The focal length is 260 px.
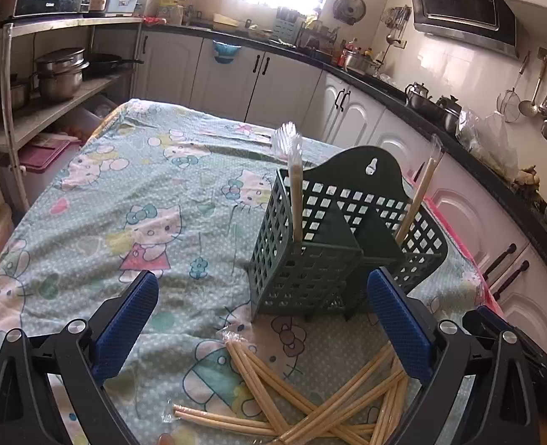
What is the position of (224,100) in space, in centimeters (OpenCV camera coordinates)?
(-33.0, -82.5, 159.2)

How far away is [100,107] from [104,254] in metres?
1.261

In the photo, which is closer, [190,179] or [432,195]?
[190,179]

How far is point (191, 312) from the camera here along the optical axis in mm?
217

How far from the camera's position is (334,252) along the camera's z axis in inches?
7.29

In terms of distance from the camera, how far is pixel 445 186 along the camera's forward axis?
64.0 centimetres

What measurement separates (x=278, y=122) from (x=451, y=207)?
1.423m

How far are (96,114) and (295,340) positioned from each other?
4.443 feet

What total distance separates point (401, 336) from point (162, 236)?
0.836 feet

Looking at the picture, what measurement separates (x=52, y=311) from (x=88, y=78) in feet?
4.599

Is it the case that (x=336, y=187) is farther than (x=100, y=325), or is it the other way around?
(x=336, y=187)

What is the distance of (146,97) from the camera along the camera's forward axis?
4.826 feet

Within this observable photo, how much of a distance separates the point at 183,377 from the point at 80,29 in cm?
187.2

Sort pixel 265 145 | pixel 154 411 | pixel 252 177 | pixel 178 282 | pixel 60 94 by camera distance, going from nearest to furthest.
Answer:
1. pixel 154 411
2. pixel 178 282
3. pixel 252 177
4. pixel 265 145
5. pixel 60 94

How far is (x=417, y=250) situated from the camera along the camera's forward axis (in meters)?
0.277

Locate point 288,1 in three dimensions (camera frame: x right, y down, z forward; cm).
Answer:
(16.5, -184.9, 159.2)

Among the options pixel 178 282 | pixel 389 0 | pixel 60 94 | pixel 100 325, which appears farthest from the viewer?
pixel 389 0

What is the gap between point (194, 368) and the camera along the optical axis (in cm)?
17.9

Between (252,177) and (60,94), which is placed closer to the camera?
(252,177)

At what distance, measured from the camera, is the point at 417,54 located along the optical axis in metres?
1.323

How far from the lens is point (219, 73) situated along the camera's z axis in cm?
145.0

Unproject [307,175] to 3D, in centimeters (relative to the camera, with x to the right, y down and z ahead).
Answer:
(3.0, -4.1, 22.2)

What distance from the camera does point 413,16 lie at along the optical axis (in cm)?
127.6
